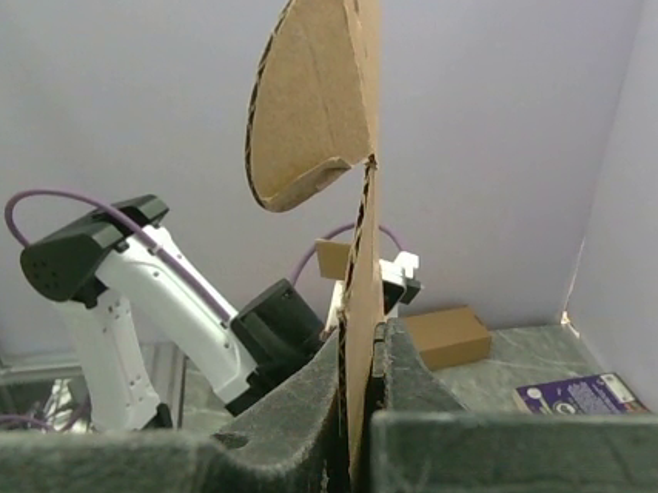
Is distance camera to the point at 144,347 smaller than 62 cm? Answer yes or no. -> no
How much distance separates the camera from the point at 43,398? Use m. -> 1.066 m
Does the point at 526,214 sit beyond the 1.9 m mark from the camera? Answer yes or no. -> no
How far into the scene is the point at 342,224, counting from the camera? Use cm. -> 101.0 cm
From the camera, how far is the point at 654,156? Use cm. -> 87.5 cm
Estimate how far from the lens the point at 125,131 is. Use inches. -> 34.8 in
